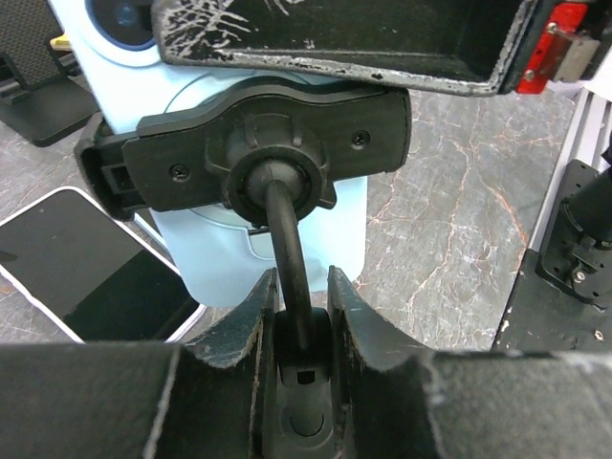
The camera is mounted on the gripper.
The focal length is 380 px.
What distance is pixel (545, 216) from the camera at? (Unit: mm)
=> 400
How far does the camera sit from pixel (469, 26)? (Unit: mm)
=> 85
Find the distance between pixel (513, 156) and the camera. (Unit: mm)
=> 447
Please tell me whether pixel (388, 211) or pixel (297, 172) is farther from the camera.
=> pixel (388, 211)
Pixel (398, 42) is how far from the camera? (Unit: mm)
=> 88
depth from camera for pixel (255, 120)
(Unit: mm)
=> 100
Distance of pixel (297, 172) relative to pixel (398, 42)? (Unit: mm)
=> 40
